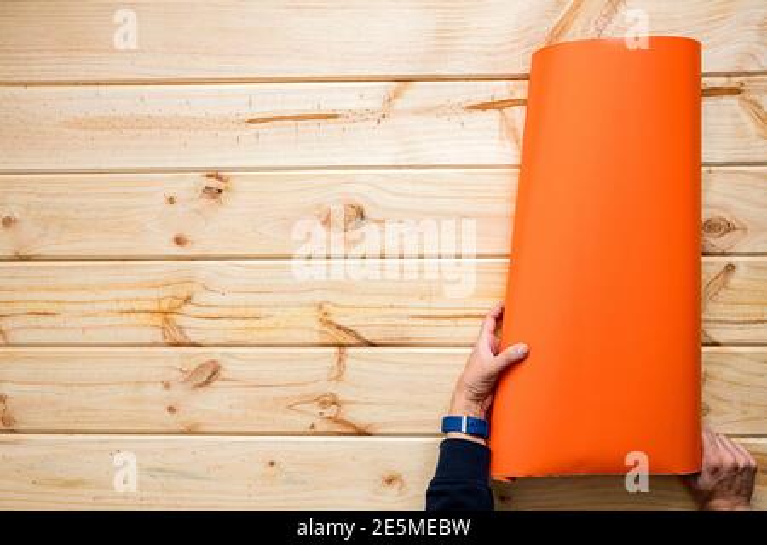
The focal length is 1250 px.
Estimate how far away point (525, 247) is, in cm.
168.4
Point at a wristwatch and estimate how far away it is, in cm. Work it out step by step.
Pixel: (466, 424)
Edges: (442, 421), (488, 430)
Size in the image = √((488 - 442)² + (430 - 421)²) = 47 px
True size ≈ 6.4 cm
Distance = focal length · true size / size in the image = 1250 · 6.4 / 47 = 170.2 cm
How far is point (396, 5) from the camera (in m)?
1.817
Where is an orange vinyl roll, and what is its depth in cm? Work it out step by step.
Pixel: (605, 266)
Edges: (588, 470), (622, 41)
Size in the image = √((622 - 588)² + (470 - 41)²) = 430 px
True size ≈ 56.7 cm
Distance = focal length · true size / size in the image = 1250 · 56.7 / 430 = 164.8 cm
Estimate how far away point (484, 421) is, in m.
1.724
